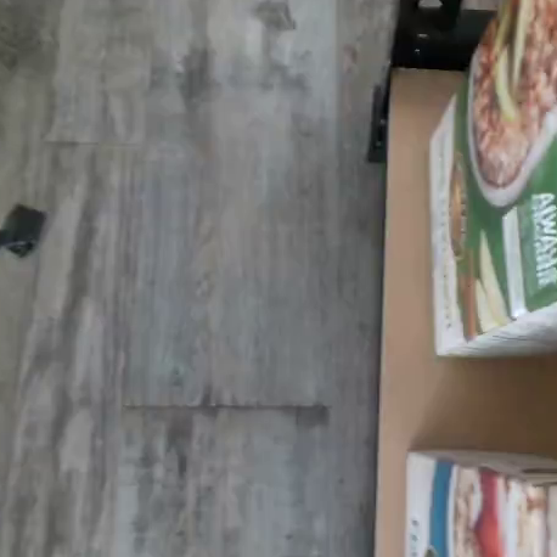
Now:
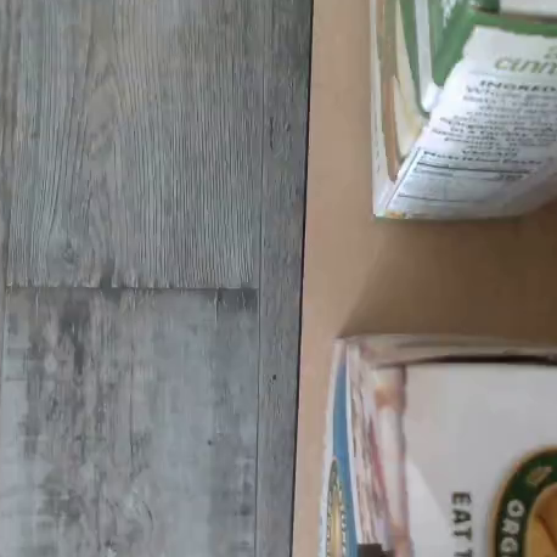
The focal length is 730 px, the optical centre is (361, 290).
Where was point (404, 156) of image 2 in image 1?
[484, 331]
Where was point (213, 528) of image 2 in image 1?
out of view
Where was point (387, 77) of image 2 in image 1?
[468, 275]
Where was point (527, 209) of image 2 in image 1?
[554, 353]
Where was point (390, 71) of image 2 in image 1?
[474, 274]
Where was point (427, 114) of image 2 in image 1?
[514, 319]
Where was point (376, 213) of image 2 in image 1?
[439, 352]
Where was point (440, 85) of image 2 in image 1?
[530, 311]
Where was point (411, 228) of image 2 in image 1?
[464, 364]
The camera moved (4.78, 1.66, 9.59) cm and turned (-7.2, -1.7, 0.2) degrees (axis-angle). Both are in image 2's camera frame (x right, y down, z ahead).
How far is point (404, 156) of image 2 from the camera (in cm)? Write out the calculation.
In image 1: (484, 331)
Lens distortion: small
Without the rotation = (484, 331) rotated by (7.2, 1.7, -0.2) degrees = (507, 239)
Parallax in x = 507 - 404 = 103 px
Pixels from centre = 507 - 361 = 146 px
Depth = (focal length × move right - pixels from centre × move ahead) / parallax = (730 × 4.78 - 146 × 9.59) / 103 = (3489.4 - 1400.14) / 103 = 2089.26 / 103 = 20.3 cm
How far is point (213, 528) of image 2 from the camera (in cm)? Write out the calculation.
In image 1: out of view, so can't triangulate
Estimated depth ≈ 38.0 cm
